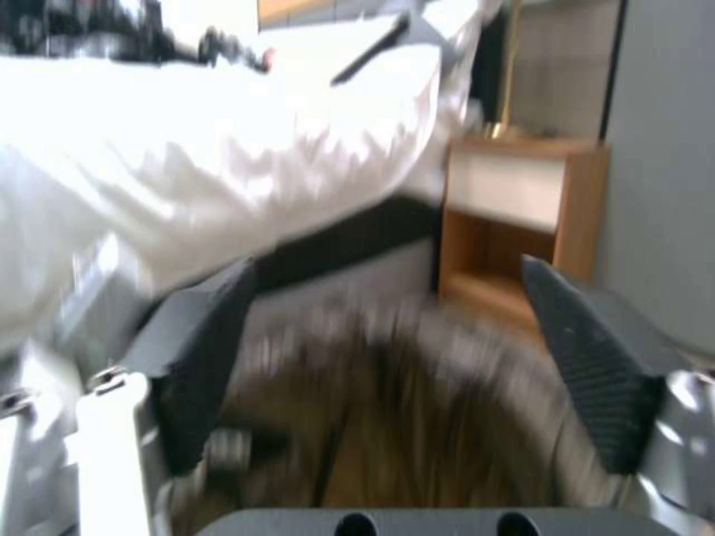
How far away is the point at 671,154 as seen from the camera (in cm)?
103.8

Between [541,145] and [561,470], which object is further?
[541,145]

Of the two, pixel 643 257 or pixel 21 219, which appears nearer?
pixel 21 219

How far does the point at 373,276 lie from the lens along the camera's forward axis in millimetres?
1082

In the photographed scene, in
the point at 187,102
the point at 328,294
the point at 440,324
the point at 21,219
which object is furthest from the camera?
the point at 440,324

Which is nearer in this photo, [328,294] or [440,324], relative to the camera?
[328,294]

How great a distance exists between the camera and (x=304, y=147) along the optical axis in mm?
813

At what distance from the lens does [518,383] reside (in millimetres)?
941

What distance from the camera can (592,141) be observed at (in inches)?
46.57

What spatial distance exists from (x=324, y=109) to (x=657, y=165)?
3.273 ft

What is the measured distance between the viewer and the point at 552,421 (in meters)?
0.815

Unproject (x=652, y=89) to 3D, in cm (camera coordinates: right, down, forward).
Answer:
(86.0, -38.5, 104.4)

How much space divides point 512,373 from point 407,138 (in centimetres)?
55.5

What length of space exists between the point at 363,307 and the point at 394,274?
14.5 centimetres

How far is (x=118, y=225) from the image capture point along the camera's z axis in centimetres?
60.2

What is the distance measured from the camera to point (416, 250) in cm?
120.8

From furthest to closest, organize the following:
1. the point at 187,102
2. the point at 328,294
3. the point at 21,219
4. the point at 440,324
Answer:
the point at 440,324
the point at 328,294
the point at 187,102
the point at 21,219

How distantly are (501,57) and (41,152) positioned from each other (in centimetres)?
134.9

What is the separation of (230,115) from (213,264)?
0.223m

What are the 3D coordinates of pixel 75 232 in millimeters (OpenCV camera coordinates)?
(-445, -39, 567)

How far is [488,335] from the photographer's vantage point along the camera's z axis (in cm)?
113.5

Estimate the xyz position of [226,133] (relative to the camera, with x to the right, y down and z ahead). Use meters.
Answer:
(-0.254, -0.192, 0.700)

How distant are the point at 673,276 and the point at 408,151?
0.868m
